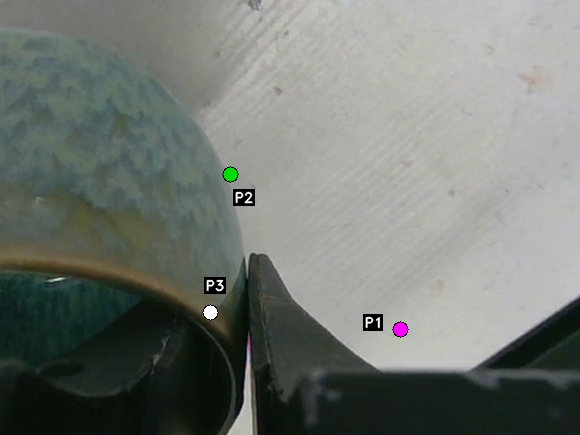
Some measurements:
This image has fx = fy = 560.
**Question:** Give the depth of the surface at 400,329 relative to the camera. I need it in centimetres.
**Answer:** 27.8 cm

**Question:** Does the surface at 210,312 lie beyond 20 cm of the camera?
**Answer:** no

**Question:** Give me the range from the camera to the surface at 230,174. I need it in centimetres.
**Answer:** 20.9 cm

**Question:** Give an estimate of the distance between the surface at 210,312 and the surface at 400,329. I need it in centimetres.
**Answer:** 19.1 cm

